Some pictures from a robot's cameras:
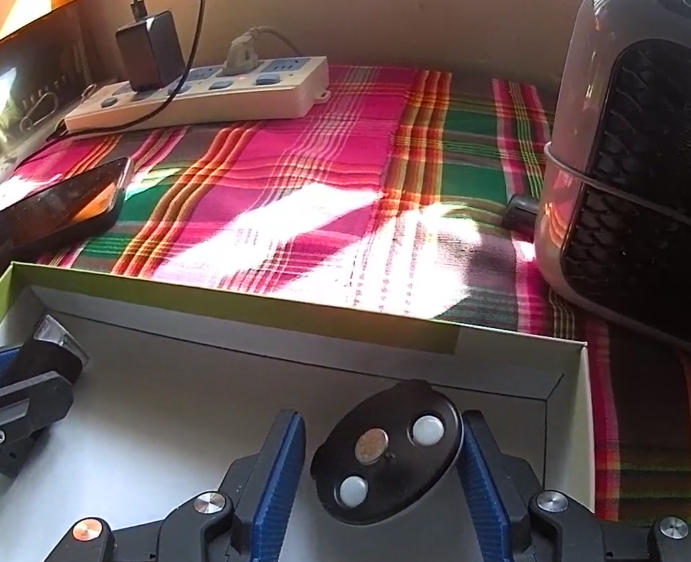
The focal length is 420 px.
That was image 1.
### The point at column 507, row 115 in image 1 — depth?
280 millimeters

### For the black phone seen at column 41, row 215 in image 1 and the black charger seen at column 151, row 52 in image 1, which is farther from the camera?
The black charger

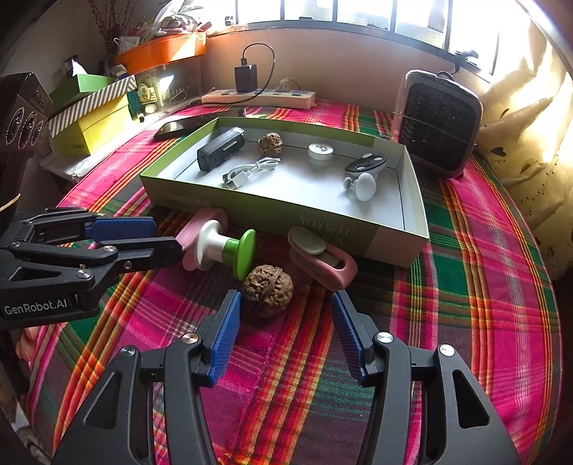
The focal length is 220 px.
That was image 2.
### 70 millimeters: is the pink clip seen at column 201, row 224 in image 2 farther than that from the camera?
Yes

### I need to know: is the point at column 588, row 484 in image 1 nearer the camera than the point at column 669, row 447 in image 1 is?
Yes

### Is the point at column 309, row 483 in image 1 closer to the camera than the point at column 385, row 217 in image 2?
Yes

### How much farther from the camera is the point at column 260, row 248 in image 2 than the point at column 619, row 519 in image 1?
59 millimeters

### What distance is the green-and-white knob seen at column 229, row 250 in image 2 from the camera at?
127 millimeters

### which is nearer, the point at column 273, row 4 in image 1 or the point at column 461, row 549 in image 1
The point at column 461, row 549 in image 1

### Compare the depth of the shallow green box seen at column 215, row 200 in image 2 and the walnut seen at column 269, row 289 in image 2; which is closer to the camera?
The walnut

